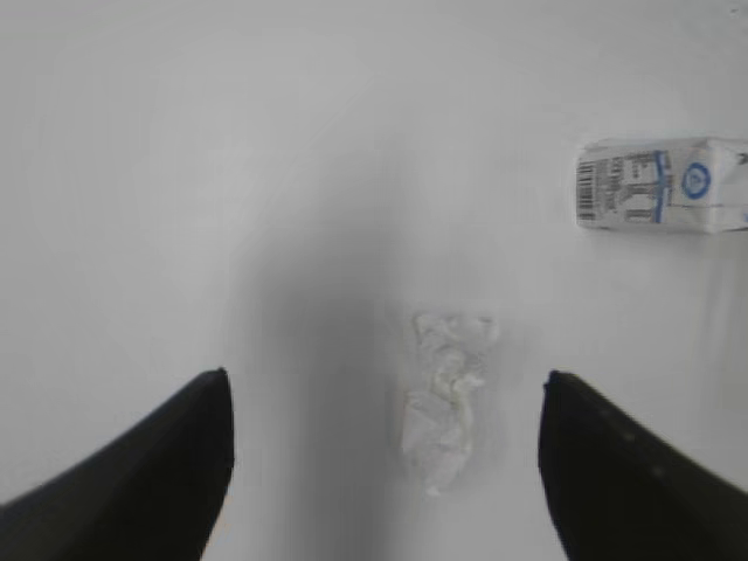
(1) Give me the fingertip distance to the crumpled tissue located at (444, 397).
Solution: 19.2 cm
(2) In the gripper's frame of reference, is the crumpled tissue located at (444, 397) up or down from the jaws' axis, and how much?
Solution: down: 10.4 cm
